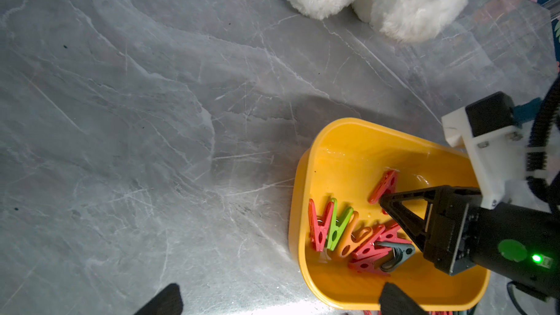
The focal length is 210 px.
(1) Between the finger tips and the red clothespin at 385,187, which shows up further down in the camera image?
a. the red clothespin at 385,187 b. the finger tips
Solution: b
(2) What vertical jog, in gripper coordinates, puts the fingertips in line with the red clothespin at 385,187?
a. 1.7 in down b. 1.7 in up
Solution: a
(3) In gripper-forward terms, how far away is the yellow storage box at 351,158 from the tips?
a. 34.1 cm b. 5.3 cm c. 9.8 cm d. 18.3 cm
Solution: d
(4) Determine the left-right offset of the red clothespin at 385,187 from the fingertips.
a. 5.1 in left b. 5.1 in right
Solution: b
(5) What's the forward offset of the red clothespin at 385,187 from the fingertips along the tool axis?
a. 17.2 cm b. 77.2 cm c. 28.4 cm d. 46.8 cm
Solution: a
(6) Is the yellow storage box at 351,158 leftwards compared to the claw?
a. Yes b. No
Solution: b
